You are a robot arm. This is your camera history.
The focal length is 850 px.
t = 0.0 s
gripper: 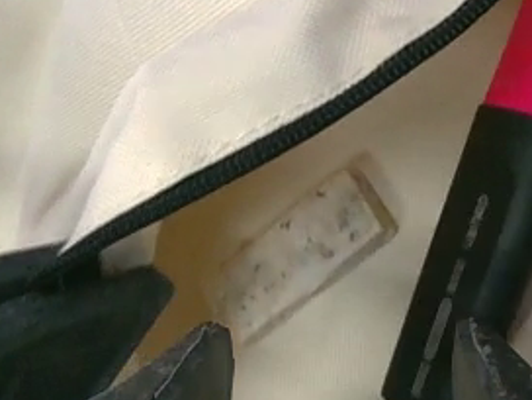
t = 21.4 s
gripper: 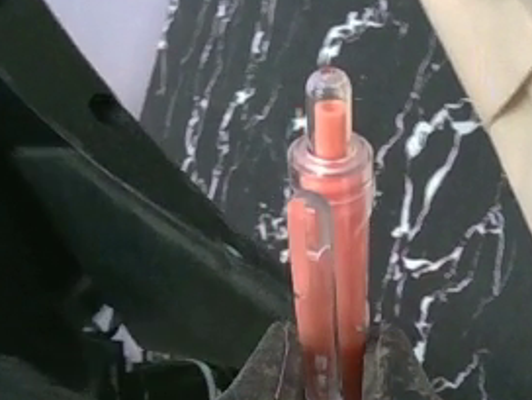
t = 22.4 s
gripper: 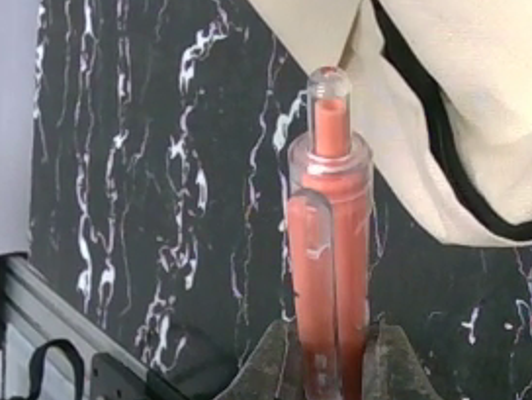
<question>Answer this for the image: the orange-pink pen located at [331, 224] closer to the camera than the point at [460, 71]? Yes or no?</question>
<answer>Yes</answer>
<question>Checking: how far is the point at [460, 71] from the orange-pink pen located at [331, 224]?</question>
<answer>That's roughly 173 millimeters.</answer>
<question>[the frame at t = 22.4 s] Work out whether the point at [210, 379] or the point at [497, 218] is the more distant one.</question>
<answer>The point at [210, 379] is farther.</answer>
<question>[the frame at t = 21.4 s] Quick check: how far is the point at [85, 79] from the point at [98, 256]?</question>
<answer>~39 millimeters</answer>
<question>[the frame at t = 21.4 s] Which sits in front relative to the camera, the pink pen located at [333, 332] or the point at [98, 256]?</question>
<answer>The pink pen located at [333, 332], by the look of it.</answer>
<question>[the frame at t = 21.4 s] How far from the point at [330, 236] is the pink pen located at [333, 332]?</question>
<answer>Approximately 18 millimeters.</answer>
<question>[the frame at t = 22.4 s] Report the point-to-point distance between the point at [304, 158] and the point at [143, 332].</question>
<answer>My estimate is 501 millimeters.</answer>
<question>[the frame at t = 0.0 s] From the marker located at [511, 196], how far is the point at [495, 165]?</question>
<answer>approx 8 millimeters</answer>
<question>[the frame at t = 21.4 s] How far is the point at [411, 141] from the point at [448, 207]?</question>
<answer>47 millimeters</answer>
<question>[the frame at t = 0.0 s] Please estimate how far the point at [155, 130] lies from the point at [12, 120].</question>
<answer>About 148 millimeters, straight-line.</answer>
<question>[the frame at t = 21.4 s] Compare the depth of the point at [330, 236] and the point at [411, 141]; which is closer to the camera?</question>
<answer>I'd say the point at [330, 236].</answer>
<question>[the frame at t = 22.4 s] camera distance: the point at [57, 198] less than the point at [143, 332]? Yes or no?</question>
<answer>No</answer>
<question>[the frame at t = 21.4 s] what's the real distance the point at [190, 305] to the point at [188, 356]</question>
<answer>It's about 22 millimeters.</answer>
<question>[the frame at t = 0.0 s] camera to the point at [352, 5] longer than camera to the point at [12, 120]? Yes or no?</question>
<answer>No</answer>
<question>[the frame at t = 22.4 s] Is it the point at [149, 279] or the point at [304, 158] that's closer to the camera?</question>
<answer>Should be the point at [304, 158].</answer>
